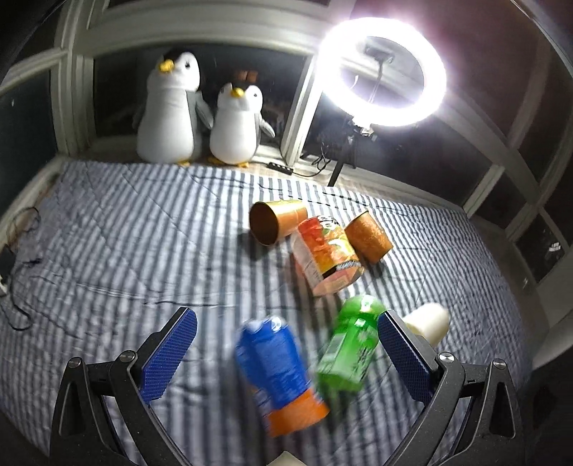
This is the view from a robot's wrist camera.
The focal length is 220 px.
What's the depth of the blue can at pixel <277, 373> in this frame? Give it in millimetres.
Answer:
Around 185mm
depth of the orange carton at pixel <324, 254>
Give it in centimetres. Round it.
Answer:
Around 29cm
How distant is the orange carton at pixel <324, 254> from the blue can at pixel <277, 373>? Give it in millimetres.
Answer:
Around 164mm
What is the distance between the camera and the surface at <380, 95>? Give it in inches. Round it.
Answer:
Around 17in
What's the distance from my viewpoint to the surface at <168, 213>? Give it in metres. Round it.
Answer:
Around 0.36m
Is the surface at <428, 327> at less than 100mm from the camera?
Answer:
No
